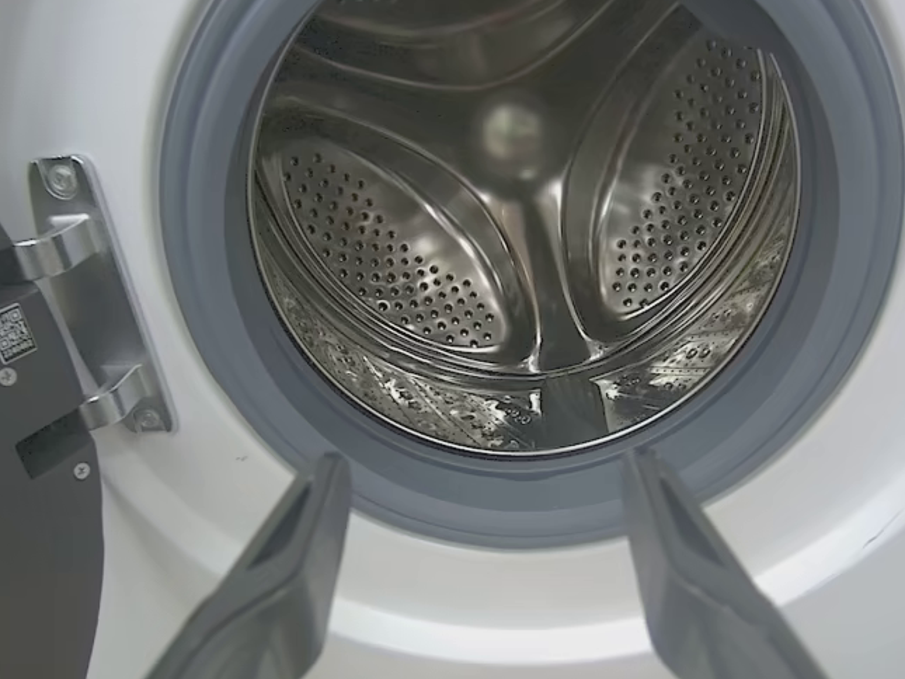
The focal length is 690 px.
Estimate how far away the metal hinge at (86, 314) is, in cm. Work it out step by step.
Real size ≈ 12.5 cm
Endpoints: (36, 160), (122, 423)
Size in the image = sqrt((122 - 36)^2 + (423 - 160)^2) = 277 px
Depth = focal length * real size / size in the image = 690 * 12.5 / 277 = 31.1 cm
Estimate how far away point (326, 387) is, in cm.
45.0
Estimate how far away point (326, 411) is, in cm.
41.5
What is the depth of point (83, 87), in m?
0.29
